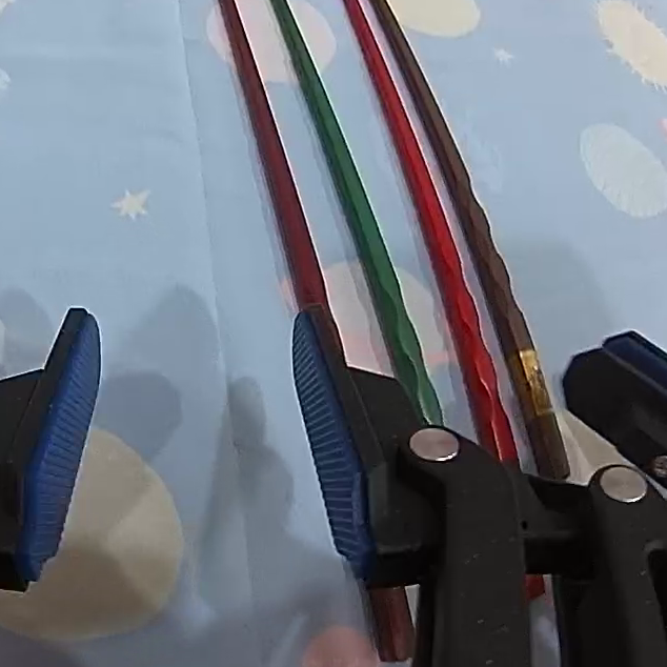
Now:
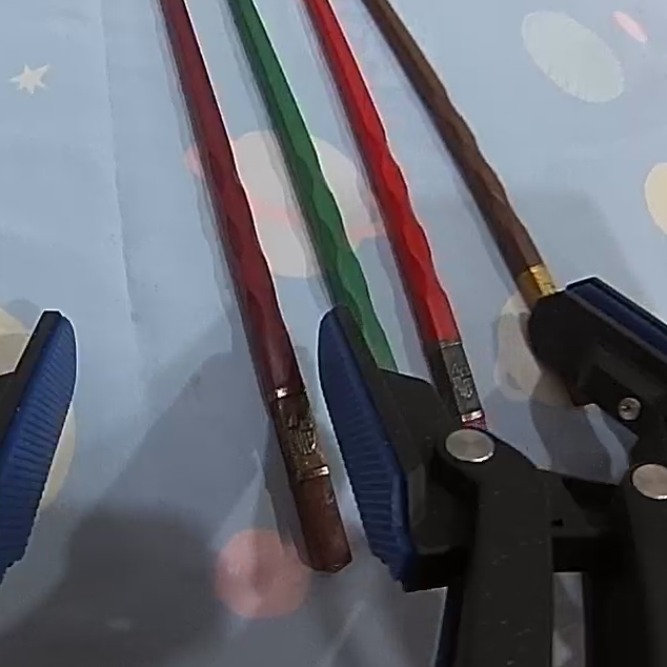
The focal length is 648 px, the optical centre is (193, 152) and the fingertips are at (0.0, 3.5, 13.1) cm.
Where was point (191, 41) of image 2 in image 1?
[284, 167]
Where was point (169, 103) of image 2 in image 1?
[264, 232]
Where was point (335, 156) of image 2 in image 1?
[414, 285]
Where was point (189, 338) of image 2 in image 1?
[280, 460]
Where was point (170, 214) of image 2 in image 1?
[268, 346]
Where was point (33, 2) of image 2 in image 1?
[128, 120]
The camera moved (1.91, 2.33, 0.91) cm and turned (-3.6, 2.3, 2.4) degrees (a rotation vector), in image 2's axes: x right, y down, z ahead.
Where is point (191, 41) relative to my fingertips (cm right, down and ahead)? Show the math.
In image 1: (284, 167)
Lens distortion: small
With the camera's turn undone = (284, 167) rotated by (3.6, -2.3, -2.4) degrees = (257, 123)
Disparity in y = 123 - 41 = 82 px
Pixels from centre = 123 - 152 = -29 px
Depth = (focal length · move down - pixels from centre · move ahead) / disparity = (648 · 2.33 - (-29) · 0.91) / 82 = (1509.84 - (-26.39)) / 82 = 1536.23 / 82 = 18.7 cm
Right of the camera = (x - centre x) · depth / focal length = (191 - 193) · 18.7 / 648 = -0.1 cm
Down from the camera = (y - centre y) · depth / focal length = (41 - 152) · 18.7 / 648 = -3.2 cm
Offset = (right, down, depth) - fingertips = (-0.1, -3.2, 18.7) - (0.0, 3.5, 13.1) = (-0.1, -6.7, 5.6) cm
If I closed now, would that point be between the fingertips? no
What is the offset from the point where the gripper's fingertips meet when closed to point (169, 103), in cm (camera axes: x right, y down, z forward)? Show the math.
In image 1: (264, 232)
Lens distortion: small
With the camera's turn undone = (264, 232) rotated by (3.6, -2.3, -2.4) degrees = (240, 188)
Disparity in y = 188 - 103 = 85 px
Pixels from centre = 188 - 152 = 36 px
Depth = (focal length · move down - pixels from centre · move ahead) / disparity = (648 · 2.33 - 36 · 0.91) / 85 = (1509.84 - 32.76) / 85 = 1477.08 / 85 = 17.4 cm
Right of the camera = (x - centre x) · depth / focal length = (169 - 193) · 17.4 / 648 = -0.6 cm
Down from the camera = (y - centre y) · depth / focal length = (103 - 152) · 17.4 / 648 = -1.3 cm
Offset = (right, down, depth) - fingertips = (-0.6, -1.3, 17.4) - (0.0, 3.5, 13.1) = (-0.6, -4.8, 4.3) cm
If I closed now, would that point be between the fingertips? no
